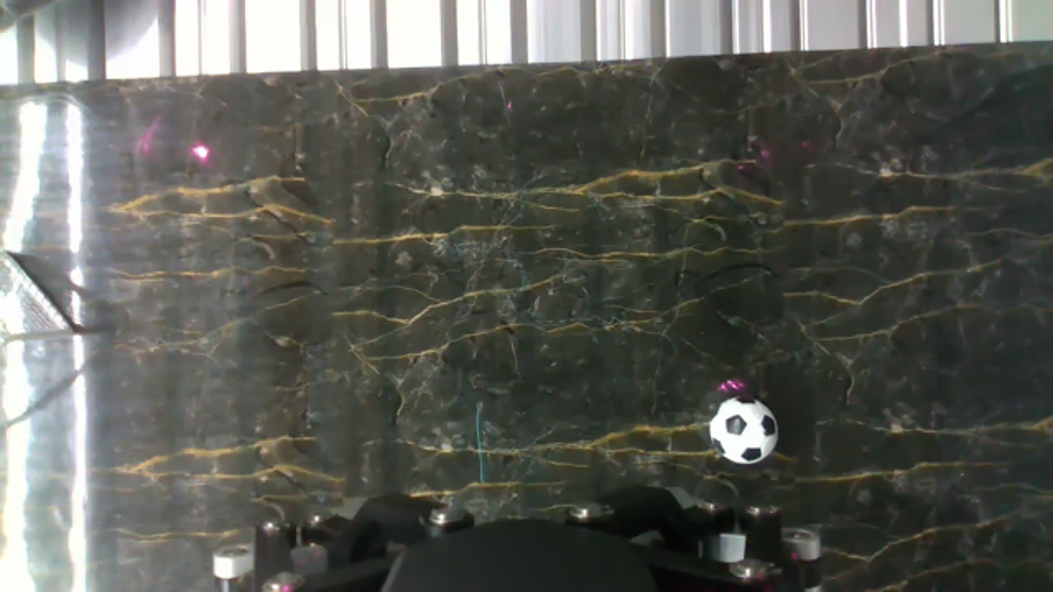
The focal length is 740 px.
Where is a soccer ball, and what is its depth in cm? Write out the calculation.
Pixel: (744, 428)
Opposite edges: (716, 416), (774, 446)
Apparent span = √((774 - 716)² + (446 - 416)²) = 65 px
Actual span ≈ 3.3 cm
Distance from the camera = focal length · actual span / apparent span = 740 · 3.3 / 65 = 37.6 cm
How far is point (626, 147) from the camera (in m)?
0.43
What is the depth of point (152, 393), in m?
0.42
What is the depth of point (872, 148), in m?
0.43
